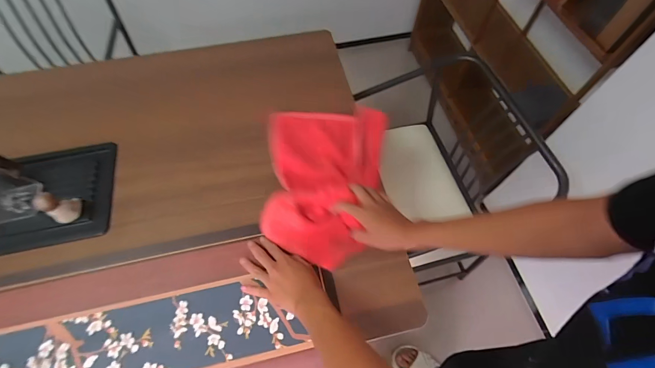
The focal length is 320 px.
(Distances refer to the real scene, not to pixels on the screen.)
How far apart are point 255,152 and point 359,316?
39.7cm

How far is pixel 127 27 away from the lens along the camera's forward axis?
128.0 centimetres

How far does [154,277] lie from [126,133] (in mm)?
364

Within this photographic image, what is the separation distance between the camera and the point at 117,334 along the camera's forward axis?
0.544m

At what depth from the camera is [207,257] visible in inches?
23.80

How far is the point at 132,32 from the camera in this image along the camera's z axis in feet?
4.350

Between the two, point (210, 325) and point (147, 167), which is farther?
point (147, 167)

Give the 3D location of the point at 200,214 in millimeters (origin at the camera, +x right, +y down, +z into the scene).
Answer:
(-256, 62, 653)

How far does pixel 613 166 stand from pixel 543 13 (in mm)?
747

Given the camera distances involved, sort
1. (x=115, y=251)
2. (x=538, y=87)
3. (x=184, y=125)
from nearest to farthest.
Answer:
(x=115, y=251), (x=184, y=125), (x=538, y=87)

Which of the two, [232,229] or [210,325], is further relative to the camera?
[232,229]

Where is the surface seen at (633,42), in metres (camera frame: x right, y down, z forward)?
(0.674, -0.313, 0.716)

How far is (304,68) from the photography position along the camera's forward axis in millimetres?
879

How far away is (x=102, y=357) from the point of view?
526 mm

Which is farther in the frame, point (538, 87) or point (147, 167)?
point (538, 87)

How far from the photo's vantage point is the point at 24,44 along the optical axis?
45.91 inches

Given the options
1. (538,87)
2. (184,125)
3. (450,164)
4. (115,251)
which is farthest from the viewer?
(538,87)

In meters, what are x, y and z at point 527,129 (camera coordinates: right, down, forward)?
(0.460, -0.125, 0.746)

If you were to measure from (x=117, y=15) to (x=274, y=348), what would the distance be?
1343mm

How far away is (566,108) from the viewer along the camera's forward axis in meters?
0.908

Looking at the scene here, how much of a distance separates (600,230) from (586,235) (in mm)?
15

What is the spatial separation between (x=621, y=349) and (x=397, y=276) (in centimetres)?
38.5

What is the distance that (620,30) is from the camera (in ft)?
2.604
